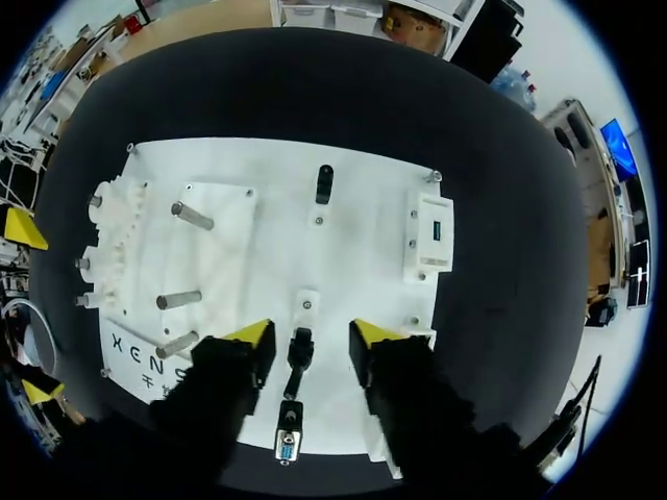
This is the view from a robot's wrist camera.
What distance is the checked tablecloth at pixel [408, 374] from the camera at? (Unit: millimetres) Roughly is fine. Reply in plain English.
No checked tablecloth in view, so I can't say.
What is the Euclidean distance between the socket block at pixel [435, 231] and the point at [149, 310]? (Unit: millimetres) Roughly is fine. Reply in plain English.
Approximately 218 mm.
Say the depth of the point at [283, 263]. (Unit: millimetres) Roughly is fine. Reply in plain English.
It's roughly 142 mm from the lens.
Where in the image can you see a white board?
[353, 261]
